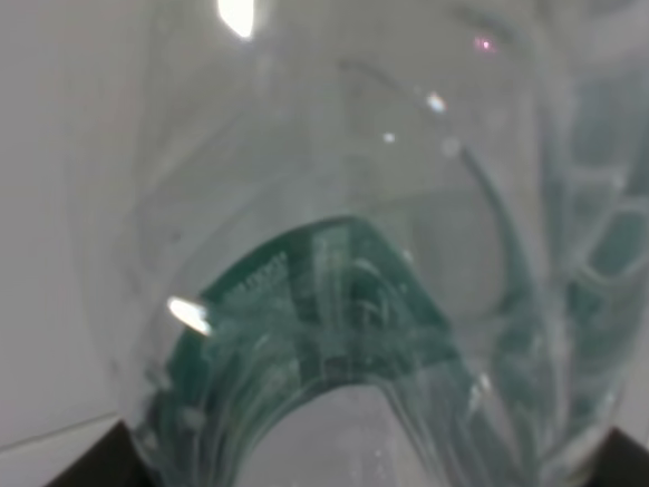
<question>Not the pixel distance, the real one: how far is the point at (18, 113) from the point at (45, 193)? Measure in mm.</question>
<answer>25</answer>
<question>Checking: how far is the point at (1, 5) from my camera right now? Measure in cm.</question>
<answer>18.4</answer>
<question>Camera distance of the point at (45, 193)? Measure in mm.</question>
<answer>208</answer>
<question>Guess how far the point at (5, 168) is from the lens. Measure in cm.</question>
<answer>20.1</answer>
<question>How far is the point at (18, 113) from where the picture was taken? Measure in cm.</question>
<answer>19.6</answer>
